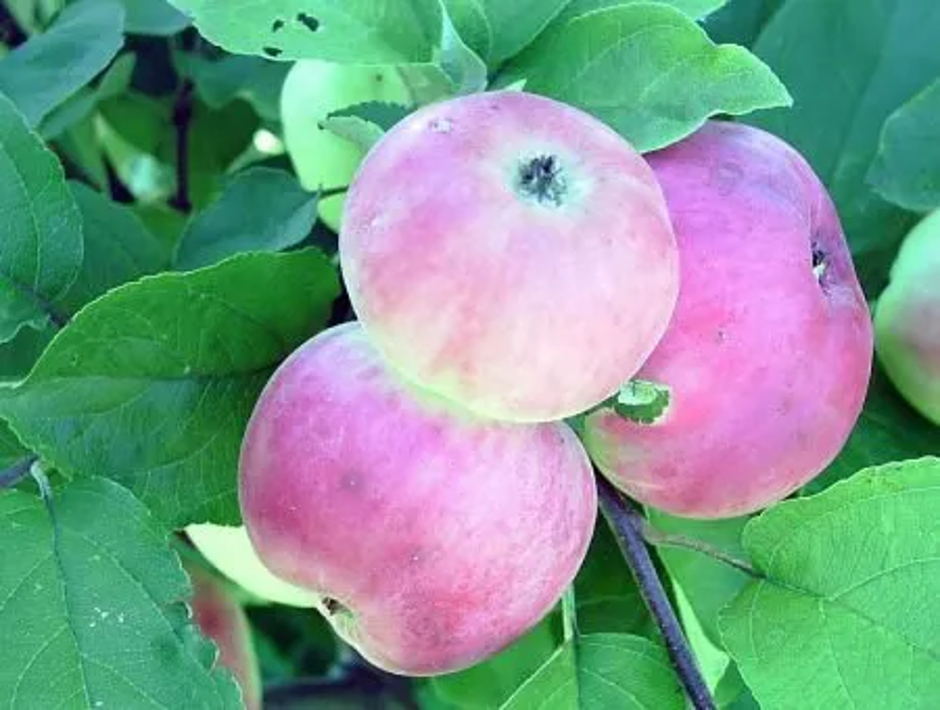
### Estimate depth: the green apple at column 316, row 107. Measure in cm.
51.0cm.

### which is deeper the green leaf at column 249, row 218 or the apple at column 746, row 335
The green leaf.

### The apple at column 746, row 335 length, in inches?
2.7in.

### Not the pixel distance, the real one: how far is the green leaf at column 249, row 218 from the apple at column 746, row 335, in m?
0.123m.

